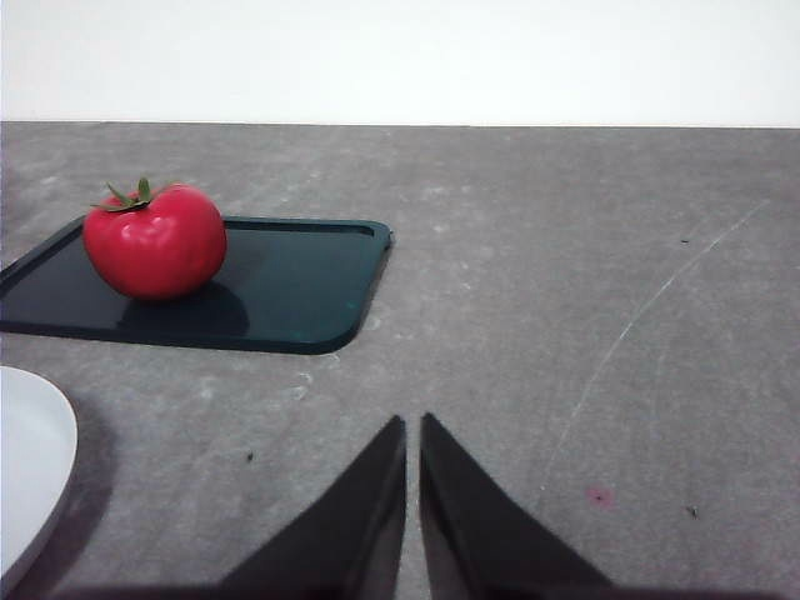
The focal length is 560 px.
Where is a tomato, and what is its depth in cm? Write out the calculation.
Location: (156, 244)
Endpoints: (155, 191), (155, 299)
Span in the image = 299 - 191 = 108 px
Actual span ~ 6.9 cm
Depth = focal length * actual span / span in the image = 560 * 6.9 / 108 = 35.8 cm
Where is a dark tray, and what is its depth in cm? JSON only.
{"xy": [290, 290], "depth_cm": 38.6}
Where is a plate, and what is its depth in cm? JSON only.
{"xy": [40, 428], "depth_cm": 27.9}
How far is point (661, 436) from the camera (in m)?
0.272
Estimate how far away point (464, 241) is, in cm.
44.3
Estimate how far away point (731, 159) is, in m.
0.569
